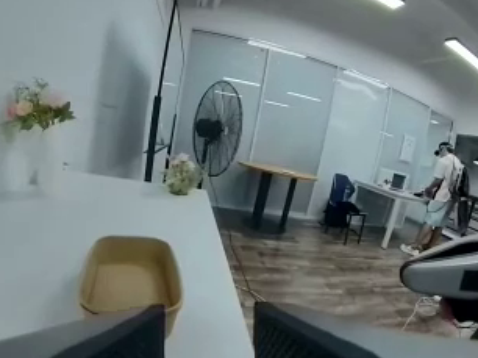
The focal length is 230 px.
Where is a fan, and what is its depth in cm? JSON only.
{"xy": [219, 113], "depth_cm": 191.8}
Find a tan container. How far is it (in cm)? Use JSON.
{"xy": [128, 271], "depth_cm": 34.0}
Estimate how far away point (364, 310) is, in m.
1.432
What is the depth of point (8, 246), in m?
0.331
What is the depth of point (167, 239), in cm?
49.3
